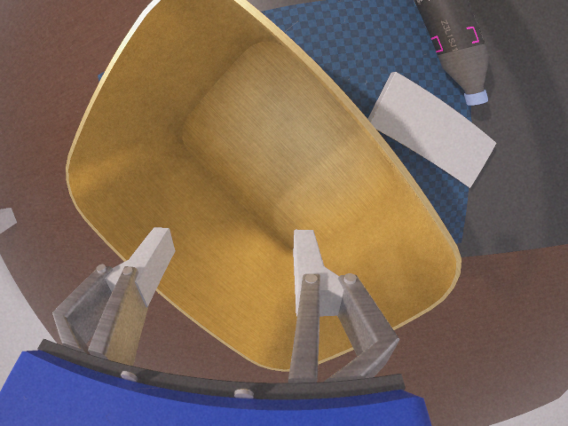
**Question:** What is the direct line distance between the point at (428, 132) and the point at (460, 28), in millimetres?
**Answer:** around 134 mm

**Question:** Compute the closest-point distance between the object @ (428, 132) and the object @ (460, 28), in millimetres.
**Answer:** around 15 mm

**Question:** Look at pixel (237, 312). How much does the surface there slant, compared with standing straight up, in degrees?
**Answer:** around 0 degrees

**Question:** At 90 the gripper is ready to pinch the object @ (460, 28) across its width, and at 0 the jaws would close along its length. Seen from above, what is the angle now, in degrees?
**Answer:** around 65 degrees

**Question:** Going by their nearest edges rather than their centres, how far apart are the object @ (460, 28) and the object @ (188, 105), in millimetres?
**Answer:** around 124 mm

